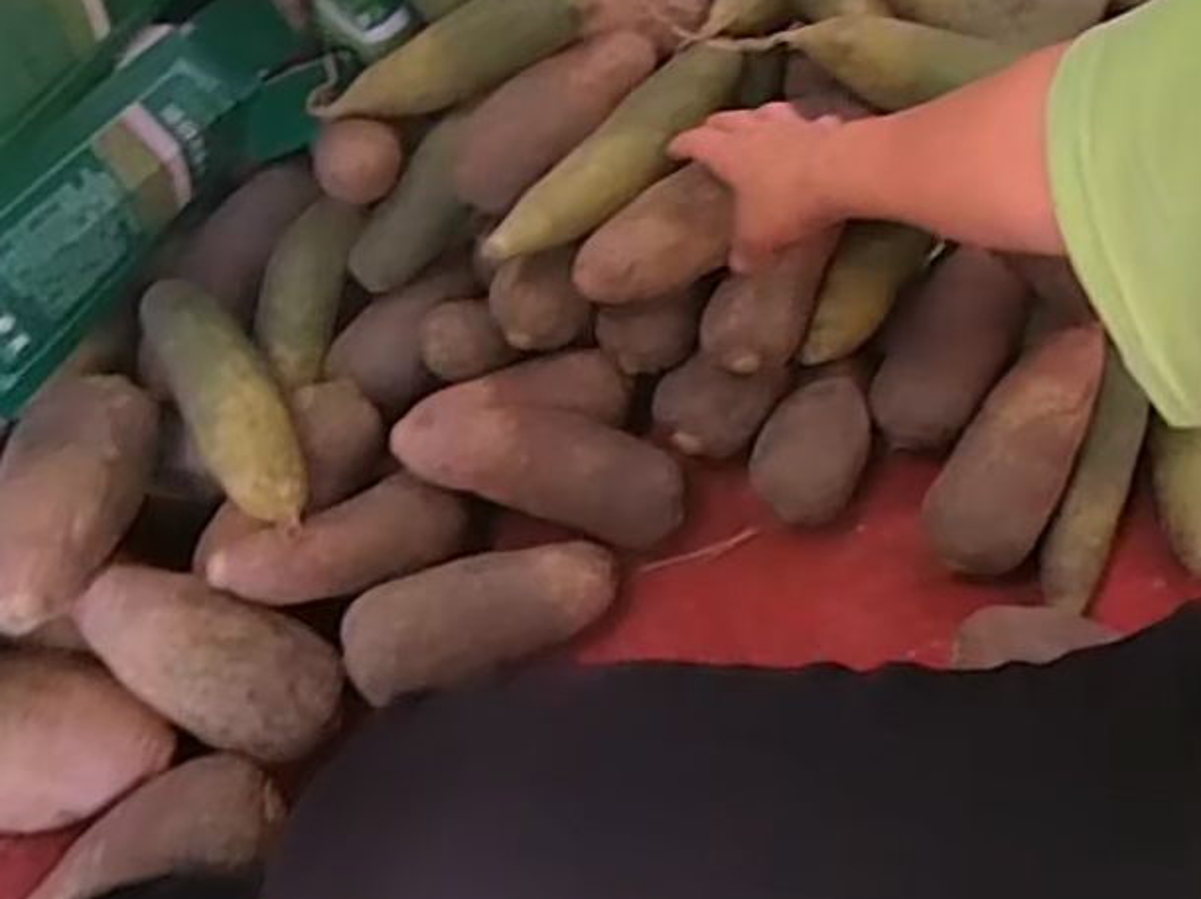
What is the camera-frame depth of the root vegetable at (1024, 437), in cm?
72.3
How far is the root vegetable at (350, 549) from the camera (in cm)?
67.0
